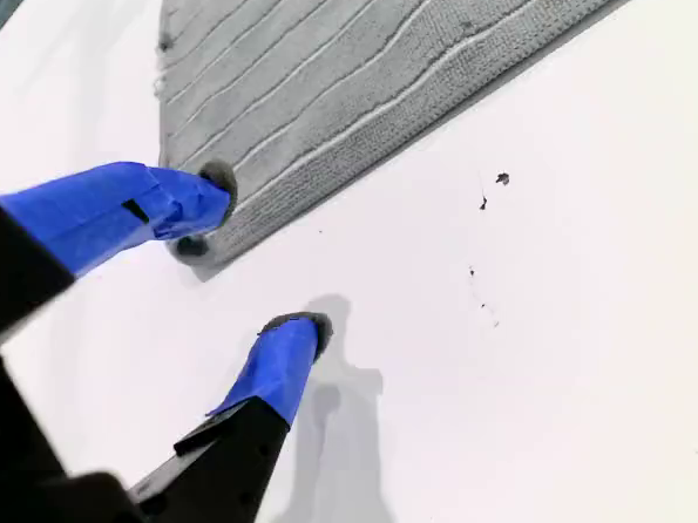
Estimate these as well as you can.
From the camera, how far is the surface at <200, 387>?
About 19.3 centimeters.
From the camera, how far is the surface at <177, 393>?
About 19.8 centimeters.
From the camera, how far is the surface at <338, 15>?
About 21.0 centimeters.
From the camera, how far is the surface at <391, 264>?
About 16.1 centimeters.
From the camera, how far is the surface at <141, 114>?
About 29.9 centimeters.
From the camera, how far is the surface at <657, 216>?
About 12.0 centimeters.
